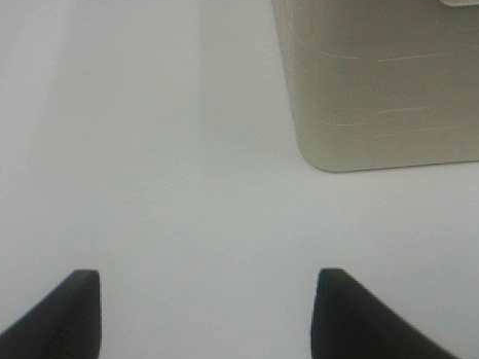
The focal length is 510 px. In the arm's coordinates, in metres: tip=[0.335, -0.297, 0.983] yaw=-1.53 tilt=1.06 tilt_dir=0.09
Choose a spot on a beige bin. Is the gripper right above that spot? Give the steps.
Beige bin: at (409, 54)
Where the gripper would land: below the image
Error right in the image ≈ 0.116 m
Error up in the image ≈ 0.193 m
Image right, in the arm's axes = (cos(yaw), sin(yaw)) = (cos(-1.53), sin(-1.53)) = (0.041, -0.999)
Image up, in the arm's axes = (-sin(yaw), cos(yaw)) = (0.999, 0.041)
Move = error right × image right + error up × image up = 0.116 × (0.041, -0.999) + 0.193 × (0.999, 0.041) = (0.198, -0.108) m
Goal = tip + move = (0.335, -0.297) + (0.198, -0.108) = (0.533, -0.405) m
Length of the move = √(0.198² + (-0.108)²) = 0.226 m
Lined up (within 0.02 m)? 0.226 ≥ 0.02, so no
